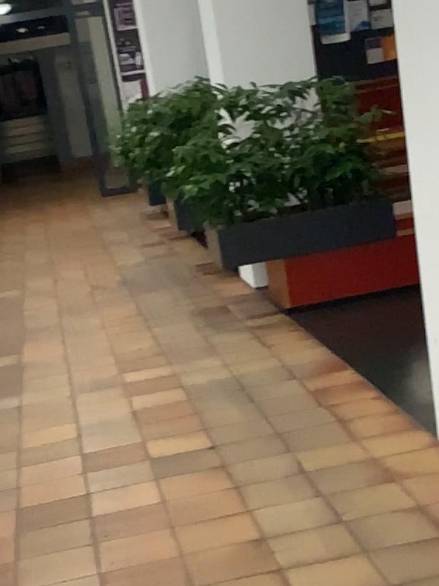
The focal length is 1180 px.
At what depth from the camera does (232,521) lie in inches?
143

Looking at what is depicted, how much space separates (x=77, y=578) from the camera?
3399 millimetres

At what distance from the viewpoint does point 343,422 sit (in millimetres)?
4403

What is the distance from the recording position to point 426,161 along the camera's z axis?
12.3 ft
